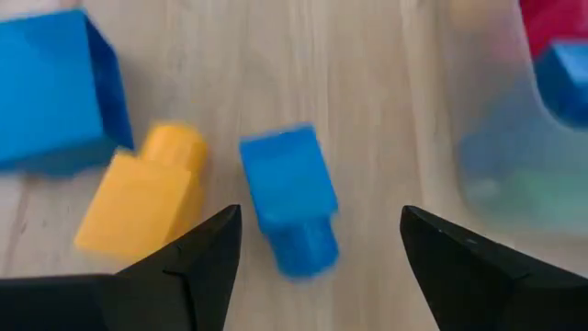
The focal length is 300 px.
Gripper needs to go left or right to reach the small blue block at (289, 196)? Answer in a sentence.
With the gripper as reference, the small blue block at (289, 196) sits to the left.
